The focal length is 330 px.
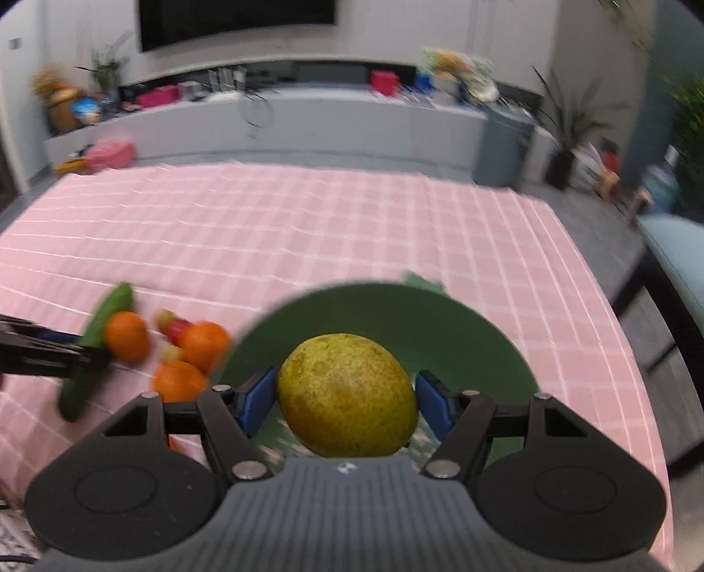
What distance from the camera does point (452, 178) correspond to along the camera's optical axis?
145.6cm

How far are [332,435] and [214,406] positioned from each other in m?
0.049

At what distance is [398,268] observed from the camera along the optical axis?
1.184ft

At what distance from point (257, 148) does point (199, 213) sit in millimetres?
1346

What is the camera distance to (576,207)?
4.634 ft

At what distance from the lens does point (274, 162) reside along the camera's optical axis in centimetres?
151.3

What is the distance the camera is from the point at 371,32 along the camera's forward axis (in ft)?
4.231

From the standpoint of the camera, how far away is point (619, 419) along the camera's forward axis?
0.734ft

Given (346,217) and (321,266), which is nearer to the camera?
(321,266)

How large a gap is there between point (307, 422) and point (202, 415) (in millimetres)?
49

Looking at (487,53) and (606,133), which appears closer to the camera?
(487,53)

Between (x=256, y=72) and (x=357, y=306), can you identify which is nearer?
(x=357, y=306)

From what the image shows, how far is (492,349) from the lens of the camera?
7.95 inches

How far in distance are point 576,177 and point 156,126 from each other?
96.75 inches

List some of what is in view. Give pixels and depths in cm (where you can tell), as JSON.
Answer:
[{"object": "blue cushioned bench", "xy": [678, 246]}, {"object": "big yellow-green pear", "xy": [347, 387], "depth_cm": 11.6}, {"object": "green colander", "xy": [484, 334], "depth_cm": 20.6}]

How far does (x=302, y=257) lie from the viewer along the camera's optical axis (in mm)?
367

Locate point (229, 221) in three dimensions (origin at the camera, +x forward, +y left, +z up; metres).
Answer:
(0.418, 0.161, 0.102)

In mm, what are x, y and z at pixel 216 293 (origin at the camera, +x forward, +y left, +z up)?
(322, 136, 3)
